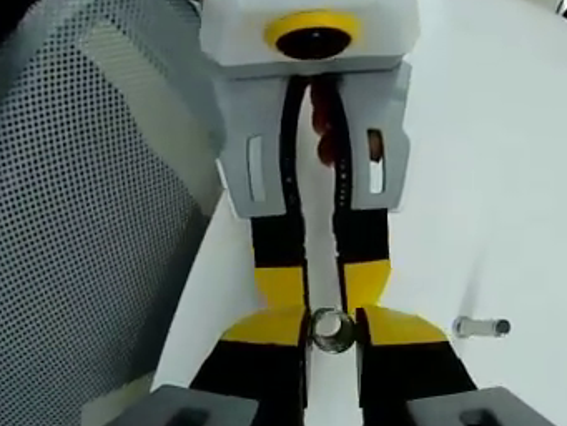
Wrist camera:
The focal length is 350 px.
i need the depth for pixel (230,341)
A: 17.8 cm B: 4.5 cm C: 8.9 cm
C
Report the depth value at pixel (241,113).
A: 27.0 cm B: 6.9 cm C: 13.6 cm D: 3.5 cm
C
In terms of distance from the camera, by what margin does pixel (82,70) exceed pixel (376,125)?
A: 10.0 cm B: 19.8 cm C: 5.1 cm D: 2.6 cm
D
